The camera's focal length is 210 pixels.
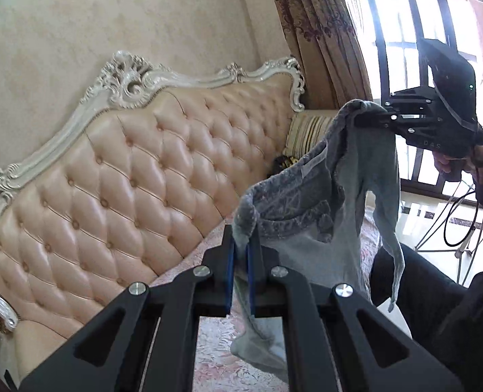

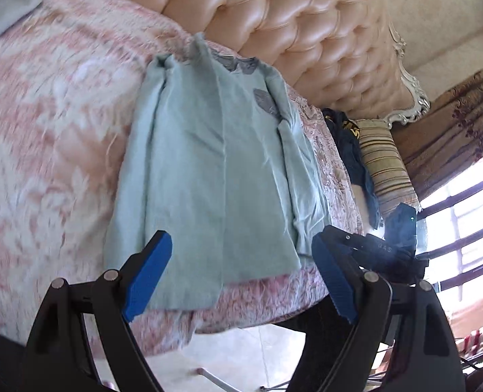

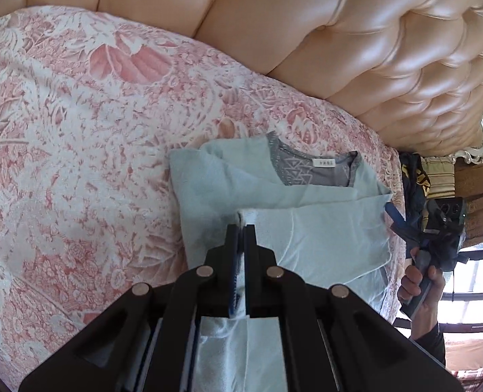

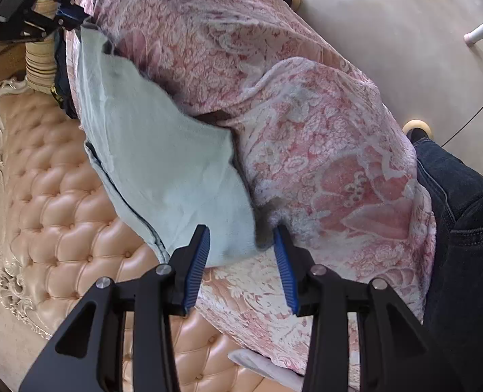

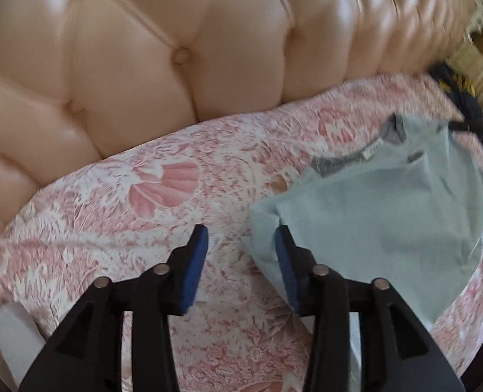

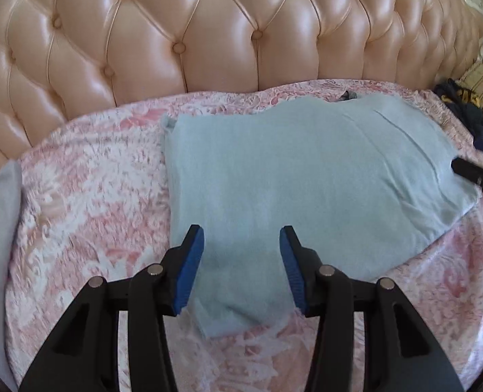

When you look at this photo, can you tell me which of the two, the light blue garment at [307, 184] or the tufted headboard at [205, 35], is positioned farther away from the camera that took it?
tufted headboard
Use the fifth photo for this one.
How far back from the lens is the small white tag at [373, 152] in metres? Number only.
0.221
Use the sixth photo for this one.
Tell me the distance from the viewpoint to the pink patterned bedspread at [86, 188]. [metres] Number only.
0.197
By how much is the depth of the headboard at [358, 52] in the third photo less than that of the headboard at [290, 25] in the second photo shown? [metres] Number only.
0.253
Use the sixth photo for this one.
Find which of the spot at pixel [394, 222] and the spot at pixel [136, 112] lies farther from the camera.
spot at pixel [136, 112]
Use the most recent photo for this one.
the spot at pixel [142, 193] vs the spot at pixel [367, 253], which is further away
spot at pixel [142, 193]
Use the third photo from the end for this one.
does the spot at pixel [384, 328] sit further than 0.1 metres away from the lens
no
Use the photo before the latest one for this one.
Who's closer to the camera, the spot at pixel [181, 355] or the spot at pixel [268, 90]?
spot at pixel [181, 355]
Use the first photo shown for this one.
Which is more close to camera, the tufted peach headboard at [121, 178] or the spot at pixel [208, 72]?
tufted peach headboard at [121, 178]
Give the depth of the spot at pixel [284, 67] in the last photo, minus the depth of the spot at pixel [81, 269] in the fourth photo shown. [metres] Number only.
-0.179
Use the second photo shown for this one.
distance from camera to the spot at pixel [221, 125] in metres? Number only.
0.284
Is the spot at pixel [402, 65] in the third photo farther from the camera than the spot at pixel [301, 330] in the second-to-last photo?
yes
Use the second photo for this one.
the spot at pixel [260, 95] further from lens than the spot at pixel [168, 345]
yes
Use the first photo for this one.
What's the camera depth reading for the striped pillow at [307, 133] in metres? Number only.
1.145
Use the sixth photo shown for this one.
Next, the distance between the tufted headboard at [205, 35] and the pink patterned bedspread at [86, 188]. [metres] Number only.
0.300
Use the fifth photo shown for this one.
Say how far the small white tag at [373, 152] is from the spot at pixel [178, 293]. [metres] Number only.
0.257
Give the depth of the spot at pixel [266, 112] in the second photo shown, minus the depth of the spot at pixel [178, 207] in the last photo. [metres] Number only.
0.220
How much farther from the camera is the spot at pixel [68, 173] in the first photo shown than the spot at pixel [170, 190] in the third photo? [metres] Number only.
0.422
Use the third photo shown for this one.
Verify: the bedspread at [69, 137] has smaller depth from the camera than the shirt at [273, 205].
yes
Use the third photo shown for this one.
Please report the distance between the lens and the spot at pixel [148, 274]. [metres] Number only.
0.121
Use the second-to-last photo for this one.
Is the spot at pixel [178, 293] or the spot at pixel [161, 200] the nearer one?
spot at pixel [178, 293]
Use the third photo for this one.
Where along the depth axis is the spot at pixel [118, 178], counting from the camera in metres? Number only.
0.121
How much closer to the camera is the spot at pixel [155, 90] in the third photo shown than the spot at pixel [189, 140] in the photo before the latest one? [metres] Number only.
0.087
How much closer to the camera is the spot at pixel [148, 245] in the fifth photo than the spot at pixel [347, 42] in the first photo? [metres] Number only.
0.787
